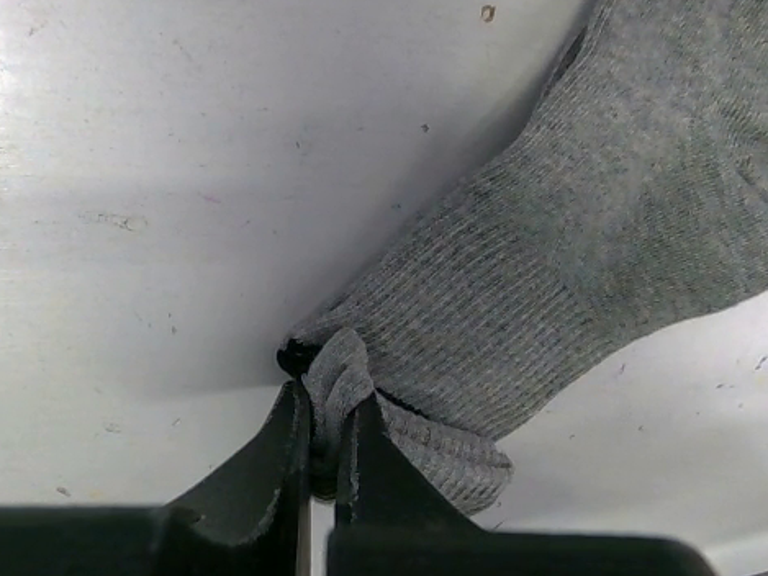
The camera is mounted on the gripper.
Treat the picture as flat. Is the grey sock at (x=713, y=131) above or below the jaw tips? above
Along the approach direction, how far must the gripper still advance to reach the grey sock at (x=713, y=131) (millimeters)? 41 mm
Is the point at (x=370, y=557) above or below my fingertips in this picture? below
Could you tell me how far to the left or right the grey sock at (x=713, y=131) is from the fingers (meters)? right by 0.082 m
